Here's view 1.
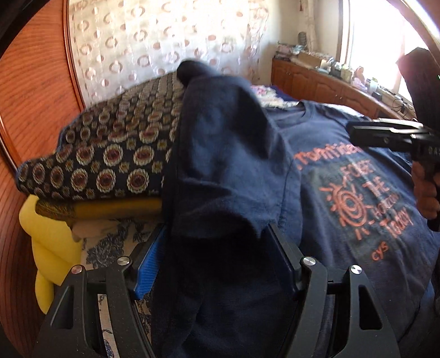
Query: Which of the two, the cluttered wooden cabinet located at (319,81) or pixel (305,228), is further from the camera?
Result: The cluttered wooden cabinet located at (319,81).
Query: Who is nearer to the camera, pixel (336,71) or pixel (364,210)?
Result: Pixel (364,210).
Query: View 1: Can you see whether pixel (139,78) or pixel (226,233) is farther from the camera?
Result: Pixel (139,78).
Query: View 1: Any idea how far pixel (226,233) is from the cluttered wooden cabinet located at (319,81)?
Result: About 1.830m.
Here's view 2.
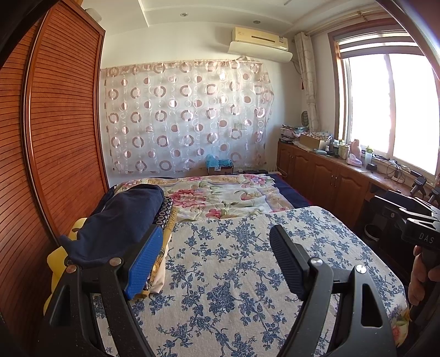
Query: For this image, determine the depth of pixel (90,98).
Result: About 0.806m.
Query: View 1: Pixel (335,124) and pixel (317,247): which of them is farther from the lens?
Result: Pixel (335,124).
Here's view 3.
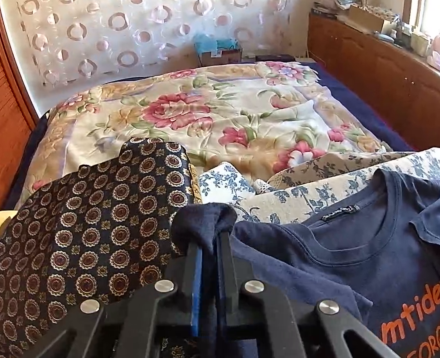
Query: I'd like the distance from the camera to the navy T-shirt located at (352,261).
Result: About 0.206m.
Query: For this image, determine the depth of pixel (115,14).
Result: About 1.297m.
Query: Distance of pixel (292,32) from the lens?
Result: About 1.699m.
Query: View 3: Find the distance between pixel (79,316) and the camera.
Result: About 0.056m.
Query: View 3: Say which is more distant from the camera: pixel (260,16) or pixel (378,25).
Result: Pixel (260,16).
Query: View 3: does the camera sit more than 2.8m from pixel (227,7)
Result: No.
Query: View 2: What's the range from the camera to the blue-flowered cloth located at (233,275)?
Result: About 0.307m.
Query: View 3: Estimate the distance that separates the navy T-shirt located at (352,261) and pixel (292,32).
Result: About 2.045m.
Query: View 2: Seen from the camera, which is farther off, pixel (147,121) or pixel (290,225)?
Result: Pixel (147,121).
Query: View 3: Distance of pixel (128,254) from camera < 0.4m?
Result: Yes.
